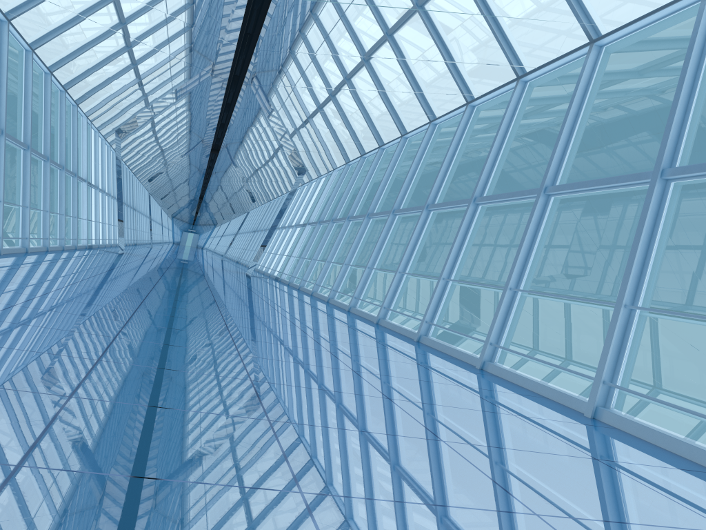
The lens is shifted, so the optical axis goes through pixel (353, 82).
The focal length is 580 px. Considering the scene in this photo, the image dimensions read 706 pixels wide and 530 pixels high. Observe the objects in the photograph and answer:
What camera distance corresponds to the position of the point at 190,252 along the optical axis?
1887 inches

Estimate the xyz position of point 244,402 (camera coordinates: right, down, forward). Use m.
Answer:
(-0.63, 1.86, 3.39)

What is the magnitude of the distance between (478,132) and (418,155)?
24966 mm

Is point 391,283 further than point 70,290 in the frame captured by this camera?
Yes

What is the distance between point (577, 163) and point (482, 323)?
15095 millimetres

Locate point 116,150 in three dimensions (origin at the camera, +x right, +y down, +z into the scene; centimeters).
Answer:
(-897, 255, 2217)

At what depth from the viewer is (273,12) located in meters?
6.99

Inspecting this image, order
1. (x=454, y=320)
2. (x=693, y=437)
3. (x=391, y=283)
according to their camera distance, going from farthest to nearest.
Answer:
(x=693, y=437) → (x=454, y=320) → (x=391, y=283)

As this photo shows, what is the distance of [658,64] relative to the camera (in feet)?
158

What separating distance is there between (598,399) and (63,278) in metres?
7.35

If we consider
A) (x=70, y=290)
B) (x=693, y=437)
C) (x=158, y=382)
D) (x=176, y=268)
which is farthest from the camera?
(x=693, y=437)

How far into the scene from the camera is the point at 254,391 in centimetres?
370

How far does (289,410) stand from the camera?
11.2 feet

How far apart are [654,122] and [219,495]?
50.6 meters

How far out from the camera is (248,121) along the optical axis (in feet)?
44.0

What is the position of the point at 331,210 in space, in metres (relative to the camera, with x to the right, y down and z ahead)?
(-1.23, 7.41, 34.06)

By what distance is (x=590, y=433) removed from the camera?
4268 mm

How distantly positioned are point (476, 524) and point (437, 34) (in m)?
6.17

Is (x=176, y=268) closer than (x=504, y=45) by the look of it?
No

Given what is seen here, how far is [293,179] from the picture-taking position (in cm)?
2692

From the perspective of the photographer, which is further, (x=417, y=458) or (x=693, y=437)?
(x=693, y=437)

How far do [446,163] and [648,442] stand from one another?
741cm

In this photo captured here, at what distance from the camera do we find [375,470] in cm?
261
